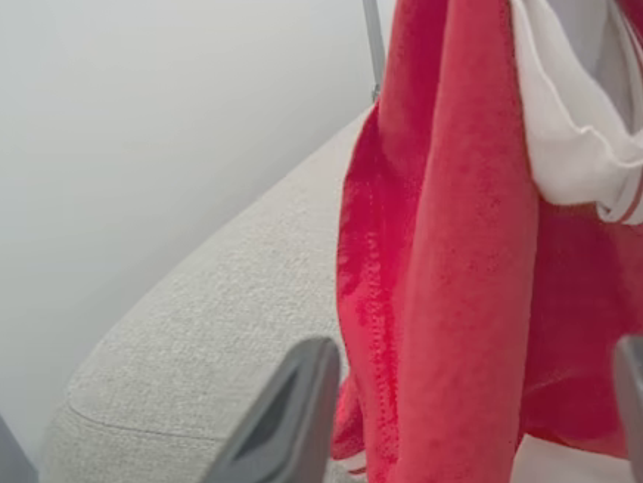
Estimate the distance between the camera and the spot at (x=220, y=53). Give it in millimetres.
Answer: 1078
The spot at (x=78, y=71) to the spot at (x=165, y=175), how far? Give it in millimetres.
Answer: 168
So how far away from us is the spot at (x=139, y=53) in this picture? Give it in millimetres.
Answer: 934
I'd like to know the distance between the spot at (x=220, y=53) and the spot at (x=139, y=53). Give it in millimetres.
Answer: 166
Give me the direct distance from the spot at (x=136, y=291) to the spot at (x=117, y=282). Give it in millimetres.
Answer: 32
